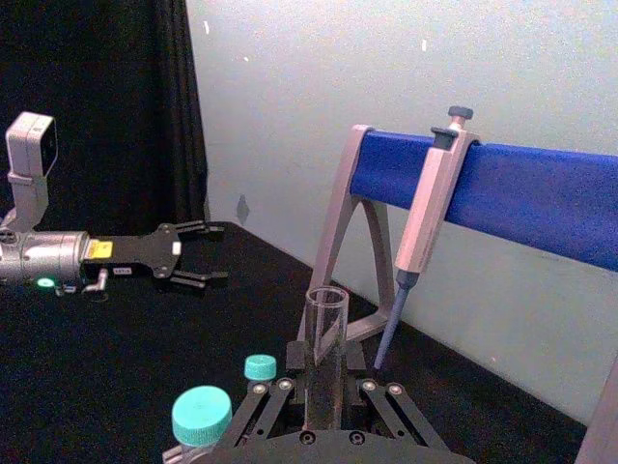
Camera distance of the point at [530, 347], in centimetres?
41.0 cm.
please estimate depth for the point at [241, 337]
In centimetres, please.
49.7 cm.
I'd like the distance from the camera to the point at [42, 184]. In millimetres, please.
340 mm.
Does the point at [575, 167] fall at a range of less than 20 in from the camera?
Yes.
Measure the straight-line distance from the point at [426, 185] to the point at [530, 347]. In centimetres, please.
24.6 cm.
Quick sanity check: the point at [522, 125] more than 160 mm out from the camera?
Yes.
